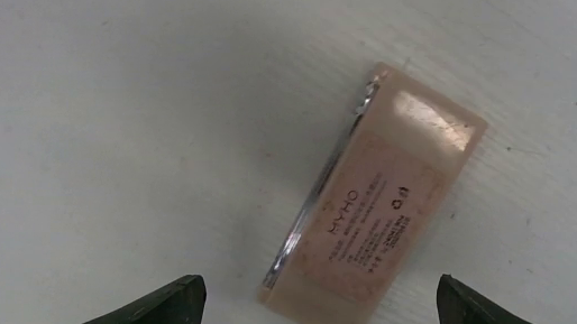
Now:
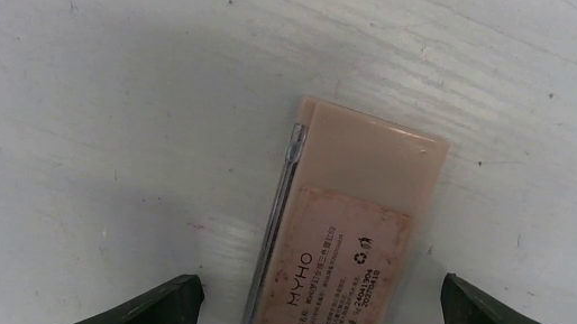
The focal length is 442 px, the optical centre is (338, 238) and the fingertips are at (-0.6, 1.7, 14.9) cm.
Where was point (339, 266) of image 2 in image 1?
[378, 207]
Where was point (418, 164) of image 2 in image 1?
[460, 135]
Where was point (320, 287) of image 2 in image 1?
[358, 223]
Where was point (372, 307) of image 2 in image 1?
[397, 249]
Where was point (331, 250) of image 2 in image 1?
[375, 192]
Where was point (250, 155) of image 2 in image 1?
[324, 103]
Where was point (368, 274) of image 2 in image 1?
[400, 219]
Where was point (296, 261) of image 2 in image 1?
[344, 196]
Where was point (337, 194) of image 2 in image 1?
[390, 146]
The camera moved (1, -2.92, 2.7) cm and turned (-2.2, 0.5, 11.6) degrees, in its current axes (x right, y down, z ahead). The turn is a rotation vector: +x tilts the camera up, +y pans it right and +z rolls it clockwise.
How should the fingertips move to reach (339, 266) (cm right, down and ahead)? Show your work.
Match in image 1: (378, 207)
Lens distortion: small
With the camera's turn undone = (378, 207) rotated by (2.2, -0.5, -11.6) degrees = (365, 183)
Parallax in y = 183 - 266 = -83 px
Pixels from centre = 183 - 238 = -55 px
Depth = (focal length * move down - pixels from centre * move ahead) / parallax = (442 * (-2.92) - (-55) * 2.7) / (-83) = (-1290.64 - (-148.5)) / (-83) = -1142.14 / (-83) = 13.8 cm
Right of the camera = (x - centre x) * depth / focal length = (339 - 338) * 13.8 / 442 = 0.0 cm
Down from the camera = (y - centre y) * depth / focal length = (266 - 238) * 13.8 / 442 = 0.9 cm
Offset = (right, down, depth) - fingertips = (0.0, 0.9, 13.8) - (-0.6, 1.7, 14.9) = (0.6, -0.8, -1.1) cm
Would the fingertips close on that exact spot? maybe
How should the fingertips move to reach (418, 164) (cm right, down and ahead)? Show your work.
Match in image 1: (460, 135)
Lens distortion: small
With the camera's turn undone = (460, 135) rotated by (2.2, -0.5, -11.6) degrees = (432, 95)
Parallax in y = 95 - 164 = -69 px
Pixels from centre = 95 - 238 = -143 px
Depth = (focal length * move down - pixels from centre * move ahead) / parallax = (442 * (-2.92) - (-143) * 2.7) / (-69) = (-1290.64 - (-386.1)) / (-69) = -904.54 / (-69) = 13.1 cm
Right of the camera = (x - centre x) * depth / focal length = (418 - 338) * 13.1 / 442 = 2.4 cm
Down from the camera = (y - centre y) * depth / focal length = (164 - 238) * 13.1 / 442 = -2.2 cm
Offset = (right, down, depth) - fingertips = (2.4, -2.2, 13.1) - (-0.6, 1.7, 14.9) = (3.0, -3.9, -1.8) cm
Would the fingertips close on that exact spot? no
